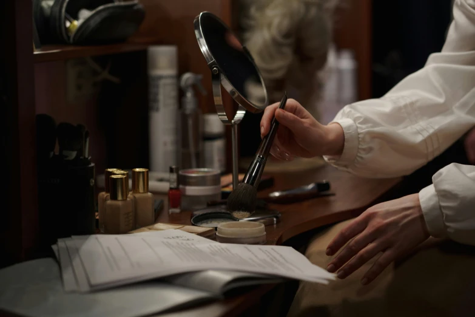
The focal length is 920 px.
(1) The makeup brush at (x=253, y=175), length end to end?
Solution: 0.7 ft
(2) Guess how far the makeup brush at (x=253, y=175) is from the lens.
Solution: 4.7 ft
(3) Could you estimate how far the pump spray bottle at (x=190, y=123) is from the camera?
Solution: 6.1 ft
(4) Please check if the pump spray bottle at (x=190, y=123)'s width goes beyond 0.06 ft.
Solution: Yes
